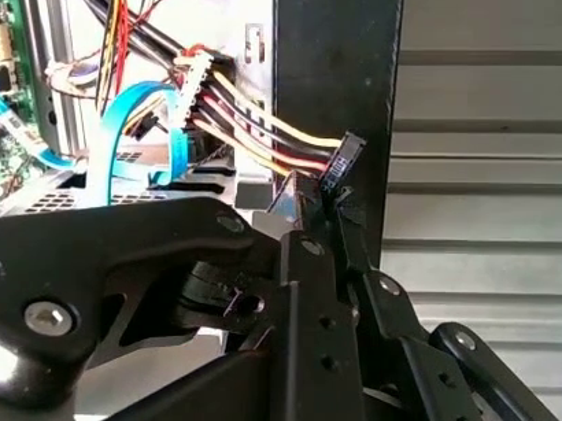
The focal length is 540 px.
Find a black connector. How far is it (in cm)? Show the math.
Position in the image: (344, 157)
Edge pixels: (323, 192), (357, 136)
Apparent size = sqrt((357 - 323)^2 + (192 - 136)^2) = 66 px
Actual size: about 1.9 cm
Distance from the camera = focal length * actual size / apparent size = 540 * 1.9 / 66 = 15.5 cm
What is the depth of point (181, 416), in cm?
7.2
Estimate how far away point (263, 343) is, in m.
0.09
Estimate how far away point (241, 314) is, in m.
0.12
